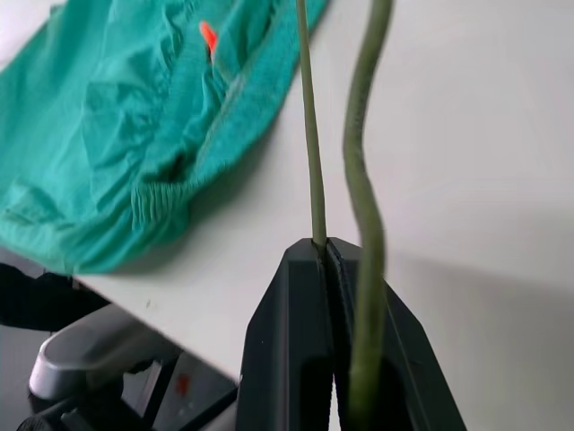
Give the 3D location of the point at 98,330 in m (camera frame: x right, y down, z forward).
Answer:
(-0.212, 0.131, 0.398)

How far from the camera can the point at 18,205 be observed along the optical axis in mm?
267

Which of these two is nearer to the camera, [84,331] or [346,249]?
[346,249]

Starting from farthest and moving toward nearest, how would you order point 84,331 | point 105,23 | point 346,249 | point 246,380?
point 84,331 > point 105,23 > point 346,249 > point 246,380

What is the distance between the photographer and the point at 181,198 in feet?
0.61

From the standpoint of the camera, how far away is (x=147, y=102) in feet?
0.71

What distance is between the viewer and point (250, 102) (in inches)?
7.48

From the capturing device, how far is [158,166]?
0.627 feet

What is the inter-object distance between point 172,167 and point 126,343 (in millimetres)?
295

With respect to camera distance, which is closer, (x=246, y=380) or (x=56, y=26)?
(x=246, y=380)

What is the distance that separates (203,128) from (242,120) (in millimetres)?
25

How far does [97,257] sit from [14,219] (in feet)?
0.37

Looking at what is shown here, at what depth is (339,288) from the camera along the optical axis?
70 mm

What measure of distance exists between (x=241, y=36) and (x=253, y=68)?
22mm

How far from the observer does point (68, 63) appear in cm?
31.8

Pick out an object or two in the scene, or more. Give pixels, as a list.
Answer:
- wire (309, 134)

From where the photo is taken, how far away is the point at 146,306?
20.1 centimetres

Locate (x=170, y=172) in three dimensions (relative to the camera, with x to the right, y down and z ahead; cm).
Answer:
(-6.3, -2.4, 19.5)
